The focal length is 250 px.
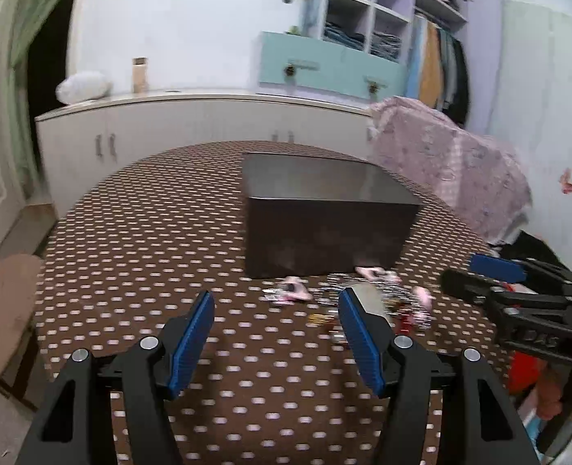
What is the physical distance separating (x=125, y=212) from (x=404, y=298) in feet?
0.919

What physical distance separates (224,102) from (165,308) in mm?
901

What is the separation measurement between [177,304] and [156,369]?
0.099m

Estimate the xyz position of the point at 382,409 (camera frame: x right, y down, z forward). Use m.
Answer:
(0.057, 0.102, 0.111)

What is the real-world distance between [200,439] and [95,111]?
1113 mm

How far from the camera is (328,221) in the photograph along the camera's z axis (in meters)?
0.169

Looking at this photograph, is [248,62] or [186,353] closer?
[186,353]

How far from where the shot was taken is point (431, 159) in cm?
79.1

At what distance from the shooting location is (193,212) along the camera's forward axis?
0.248 m

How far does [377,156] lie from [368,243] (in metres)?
1.014

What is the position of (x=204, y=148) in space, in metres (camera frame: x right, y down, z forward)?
(-0.148, -0.152, 0.423)

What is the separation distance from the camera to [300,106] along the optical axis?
0.926 meters

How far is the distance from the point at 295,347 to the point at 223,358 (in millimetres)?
44

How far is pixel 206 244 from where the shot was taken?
0.211 meters

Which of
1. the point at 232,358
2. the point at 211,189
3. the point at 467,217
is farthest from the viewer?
the point at 467,217

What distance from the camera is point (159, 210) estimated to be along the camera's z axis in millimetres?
243

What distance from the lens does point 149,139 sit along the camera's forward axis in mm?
846

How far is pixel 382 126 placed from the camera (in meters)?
1.003

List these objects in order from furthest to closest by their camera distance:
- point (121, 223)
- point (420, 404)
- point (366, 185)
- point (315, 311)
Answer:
point (121, 223), point (366, 185), point (315, 311), point (420, 404)

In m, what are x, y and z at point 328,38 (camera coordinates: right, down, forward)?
(0.199, -0.859, 0.861)

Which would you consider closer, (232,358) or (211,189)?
(232,358)

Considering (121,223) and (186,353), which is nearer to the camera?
(186,353)

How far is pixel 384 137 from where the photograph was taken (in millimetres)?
1016
